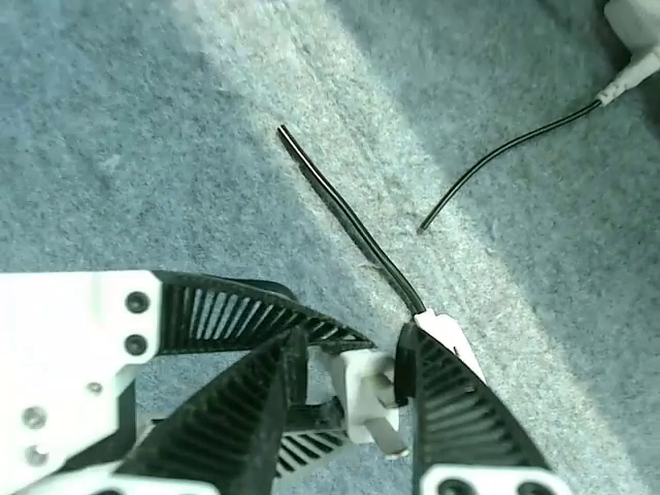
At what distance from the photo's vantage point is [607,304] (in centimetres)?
29.5

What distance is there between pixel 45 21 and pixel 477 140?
0.24m

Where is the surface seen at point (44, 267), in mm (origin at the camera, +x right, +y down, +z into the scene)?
(-157, 10, 247)

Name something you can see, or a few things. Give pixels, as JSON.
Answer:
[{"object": "black cord", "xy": [344, 217]}, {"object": "thin loose cord", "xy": [494, 155]}]

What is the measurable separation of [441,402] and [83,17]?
25.6 centimetres

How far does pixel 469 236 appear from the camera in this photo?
27.8 centimetres

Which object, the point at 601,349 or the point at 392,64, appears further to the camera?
the point at 601,349

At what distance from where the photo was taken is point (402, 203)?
0.27m

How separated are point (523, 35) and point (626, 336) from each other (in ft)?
0.65

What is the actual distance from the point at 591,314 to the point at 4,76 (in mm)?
357

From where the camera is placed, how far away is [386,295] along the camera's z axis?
0.27 meters

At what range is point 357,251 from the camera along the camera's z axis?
10.52 inches

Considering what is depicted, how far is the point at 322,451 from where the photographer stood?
14.0cm

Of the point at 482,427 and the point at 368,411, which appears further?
the point at 368,411

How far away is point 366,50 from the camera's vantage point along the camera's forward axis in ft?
0.85

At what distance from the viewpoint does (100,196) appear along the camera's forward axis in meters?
0.25

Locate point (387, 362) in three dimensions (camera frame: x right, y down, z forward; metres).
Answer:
(0.013, 0.034, 0.138)

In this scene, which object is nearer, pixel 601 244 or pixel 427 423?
pixel 427 423
